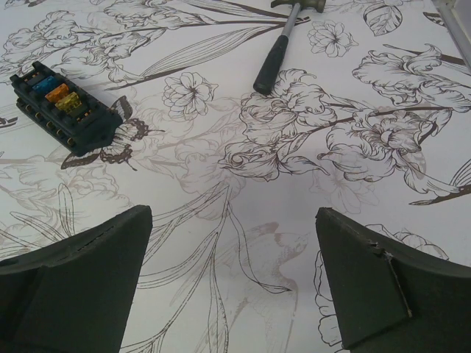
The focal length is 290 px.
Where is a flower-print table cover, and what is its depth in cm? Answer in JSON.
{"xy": [360, 130], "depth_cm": 26.6}
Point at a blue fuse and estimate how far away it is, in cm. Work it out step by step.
Position in the image: (48, 84)
Edge pixels: (37, 92), (56, 79)
Apparent size = √((56 - 37)² + (92 - 79)²) = 23 px
Actual size ≈ 1.9 cm
Distance = focal length · actual size / apparent size = 290 · 1.9 / 23 = 24.0 cm
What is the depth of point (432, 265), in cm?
7.7
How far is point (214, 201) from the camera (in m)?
0.23
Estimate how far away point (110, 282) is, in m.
0.10
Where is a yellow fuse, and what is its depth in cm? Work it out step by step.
Position in the image: (69, 102)
Edge pixels: (60, 109), (78, 96)
Apparent size = √((78 - 60)² + (109 - 96)²) = 22 px
Actual size ≈ 1.8 cm
Distance = focal length · actual size / apparent size = 290 · 1.8 / 22 = 23.7 cm
